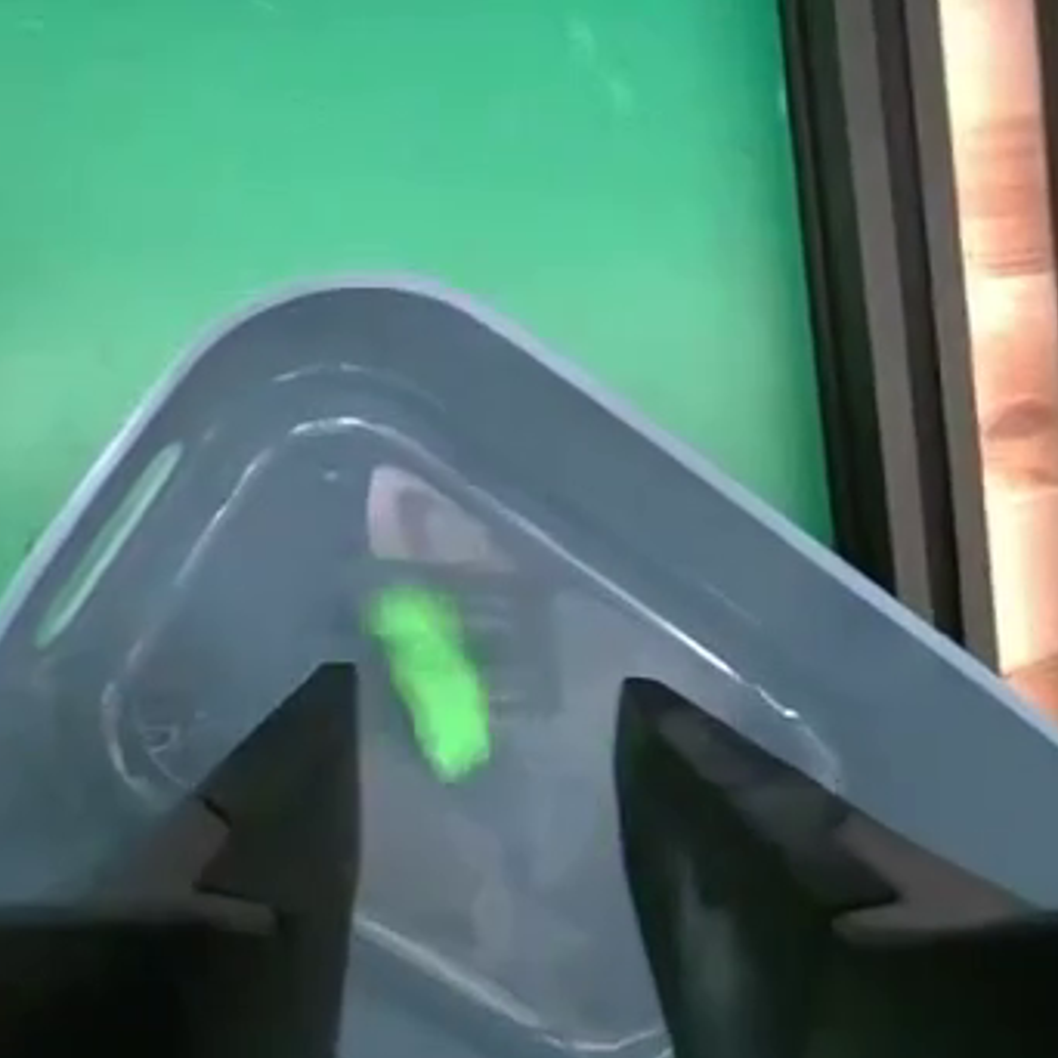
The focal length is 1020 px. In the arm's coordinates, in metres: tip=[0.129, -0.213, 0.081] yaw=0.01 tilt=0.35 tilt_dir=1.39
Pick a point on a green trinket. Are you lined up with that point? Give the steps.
Green trinket: pixel (431, 672)
Spot straight below the gripper: (428, 648)
Error right in the picture ~ 0.000 m
Error up in the picture ~ -0.004 m
Picture right, in the arm's axes = (cos(yaw), sin(yaw)) = (cos(0.01), sin(0.01)) = (1.000, 0.010)
Picture up, in the arm's axes = (-sin(yaw), cos(yaw)) = (-0.010, 1.000)
Move = error right * picture right + error up * picture up = 0.000 * (1.000, 0.010) + (-0.004) * (-0.010, 1.000) = (0.000, -0.004) m
Goal = tip + move = (0.129, -0.213) + (0.000, -0.004) = (0.129, -0.217) m
Length of the move = sqrt(0.000**2 + (-0.004)**2) = 0.004 m
Lined up (within 0.02 m)? 0.004 < 0.02, so yes
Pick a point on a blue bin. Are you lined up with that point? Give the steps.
Blue bin: pixel (174, 610)
Spot straight below the gripper: (428, 648)
Error right in the picture ~ -0.044 m
Error up in the picture ~ 0.008 m
Picture right, in the arm's axes = (cos(yaw), sin(yaw)) = (cos(0.01), sin(0.01)) = (1.000, 0.010)
Picture up, in the arm's axes = (-sin(yaw), cos(yaw)) = (-0.010, 1.000)
Move = error right * picture right + error up * picture up = -0.044 * (1.000, 0.010) + 0.008 * (-0.010, 1.000) = (-0.044, 0.008) m
Goal = tip + move = (0.129, -0.213) + (-0.044, 0.008) = (0.085, -0.205) m
Length of the move = sqrt((-0.044)**2 + 0.008**2) = 0.045 m
Lined up (within 0.02 m)? 0.045 >= 0.02, so no
